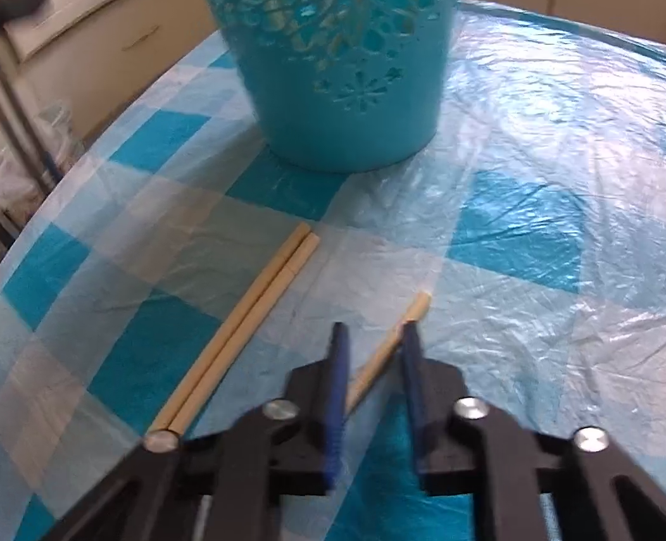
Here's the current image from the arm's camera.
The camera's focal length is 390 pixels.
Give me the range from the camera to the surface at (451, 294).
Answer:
5.4 inches from the camera.
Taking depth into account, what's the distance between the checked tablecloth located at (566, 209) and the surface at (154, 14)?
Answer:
About 50.9 inches, straight-line.
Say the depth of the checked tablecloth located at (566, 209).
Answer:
About 5.8 inches.
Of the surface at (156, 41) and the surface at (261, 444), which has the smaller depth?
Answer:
Pretty sure it's the surface at (261, 444).
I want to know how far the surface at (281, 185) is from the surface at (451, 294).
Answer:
roughly 3.7 inches
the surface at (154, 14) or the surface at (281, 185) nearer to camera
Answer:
That would be the surface at (281, 185).
